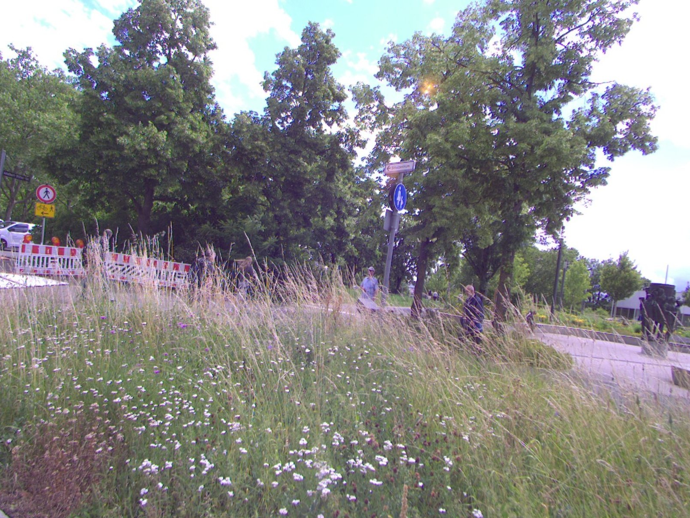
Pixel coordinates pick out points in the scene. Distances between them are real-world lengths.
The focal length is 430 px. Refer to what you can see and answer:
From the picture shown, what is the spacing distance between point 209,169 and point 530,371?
16260 millimetres

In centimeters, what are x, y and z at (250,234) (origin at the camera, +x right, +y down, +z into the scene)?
(-367, -91, 1641)

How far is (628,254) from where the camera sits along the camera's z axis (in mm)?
32519

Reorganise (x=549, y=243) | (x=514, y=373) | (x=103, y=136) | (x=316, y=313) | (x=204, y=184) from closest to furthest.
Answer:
(x=316, y=313)
(x=514, y=373)
(x=103, y=136)
(x=204, y=184)
(x=549, y=243)

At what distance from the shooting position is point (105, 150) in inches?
630

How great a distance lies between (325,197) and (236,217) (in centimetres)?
389

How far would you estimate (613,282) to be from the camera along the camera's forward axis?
32.7 meters

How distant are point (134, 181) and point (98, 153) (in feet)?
5.20

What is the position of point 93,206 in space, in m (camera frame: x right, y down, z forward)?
(-12.08, -2.44, 20.14)

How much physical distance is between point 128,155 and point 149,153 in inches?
60.7

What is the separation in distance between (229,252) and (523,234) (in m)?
10.7

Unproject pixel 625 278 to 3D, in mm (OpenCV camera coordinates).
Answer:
(20257, 1370, 31465)

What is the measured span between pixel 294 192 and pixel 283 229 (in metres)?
2.04

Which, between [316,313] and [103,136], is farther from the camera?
[103,136]

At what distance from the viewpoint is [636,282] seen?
3136cm

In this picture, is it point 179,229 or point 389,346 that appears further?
point 179,229

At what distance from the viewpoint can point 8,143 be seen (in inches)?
1217

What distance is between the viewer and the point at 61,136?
51.2 feet

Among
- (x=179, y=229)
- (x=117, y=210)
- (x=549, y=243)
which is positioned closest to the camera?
(x=179, y=229)

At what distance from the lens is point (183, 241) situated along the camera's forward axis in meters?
19.5

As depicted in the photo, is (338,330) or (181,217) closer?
(338,330)

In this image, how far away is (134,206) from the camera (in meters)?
22.5

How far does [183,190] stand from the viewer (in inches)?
662
